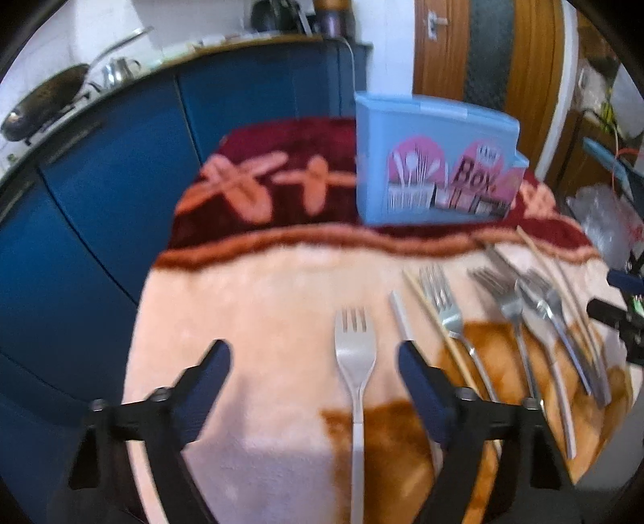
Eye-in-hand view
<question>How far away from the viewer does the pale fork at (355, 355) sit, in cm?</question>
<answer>14.4 centimetres</answer>
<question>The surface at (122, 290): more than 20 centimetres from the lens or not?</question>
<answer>yes</answer>
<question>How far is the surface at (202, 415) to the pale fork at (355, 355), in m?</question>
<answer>0.096 metres</answer>
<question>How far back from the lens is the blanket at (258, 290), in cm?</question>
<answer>17.9 centimetres</answer>
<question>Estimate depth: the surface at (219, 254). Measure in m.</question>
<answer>0.204 metres</answer>
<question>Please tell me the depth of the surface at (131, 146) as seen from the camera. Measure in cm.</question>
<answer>38.2 centimetres</answer>
